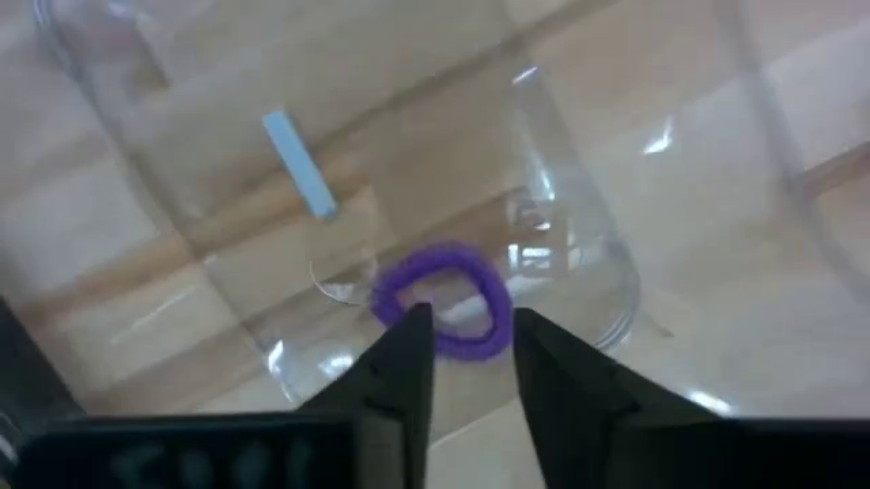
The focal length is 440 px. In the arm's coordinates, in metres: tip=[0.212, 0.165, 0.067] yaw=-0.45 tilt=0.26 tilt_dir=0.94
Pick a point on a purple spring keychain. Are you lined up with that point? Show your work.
Purple spring keychain: pixel (442, 302)
Going straight down, the gripper lands at: (457, 281)
Gap right in the picture ≈ -0.005 m
Gap up in the picture ≈ -0.009 m
Picture right, in the arm's axes = (cos(yaw), sin(yaw)) = (cos(-0.45), sin(-0.45)) = (0.900, -0.435)
Picture up, in the arm's axes = (-sin(yaw), cos(yaw)) = (0.435, 0.900)
Move = gap right × picture right + gap up × picture up = -0.005 × (0.900, -0.435) + (-0.009) × (0.435, 0.900) = (-0.008, -0.006) m
Goal = tip + move = (0.212, 0.165) + (-0.008, -0.006) = (0.204, 0.159) m
Distance to move = √((-0.008)² + (-0.006)²) = 0.010 m
Lined up (within 0.02 m)? 0.010 < 0.02, so yes
